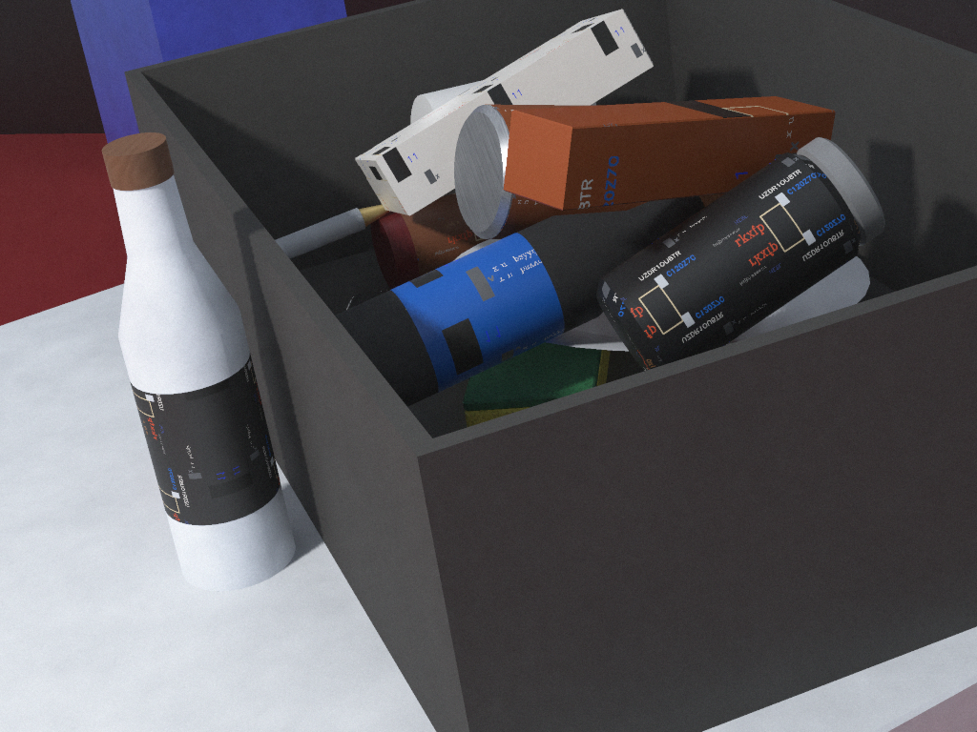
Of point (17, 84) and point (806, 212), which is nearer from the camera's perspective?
point (806, 212)

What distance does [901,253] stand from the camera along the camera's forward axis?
1.034 meters

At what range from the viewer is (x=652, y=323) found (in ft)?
2.787

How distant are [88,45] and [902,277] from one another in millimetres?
2310

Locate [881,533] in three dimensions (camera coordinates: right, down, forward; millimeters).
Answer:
(164, 70, 715)

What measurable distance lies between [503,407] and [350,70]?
34.1 centimetres

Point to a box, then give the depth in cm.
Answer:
[652, 148], 84.1 cm

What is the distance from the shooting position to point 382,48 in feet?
3.869

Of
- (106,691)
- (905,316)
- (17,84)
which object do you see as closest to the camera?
(905,316)

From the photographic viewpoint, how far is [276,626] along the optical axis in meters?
0.836

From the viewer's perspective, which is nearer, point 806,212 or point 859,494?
point 859,494

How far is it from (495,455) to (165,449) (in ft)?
0.857

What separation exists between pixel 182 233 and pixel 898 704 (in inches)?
15.22

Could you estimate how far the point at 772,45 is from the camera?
43.74 inches

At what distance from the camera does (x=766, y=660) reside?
0.719 metres

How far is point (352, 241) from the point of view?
1.227 m

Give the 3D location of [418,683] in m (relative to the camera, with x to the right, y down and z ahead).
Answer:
(-0.031, 0.140, 0.754)

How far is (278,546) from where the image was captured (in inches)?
34.45
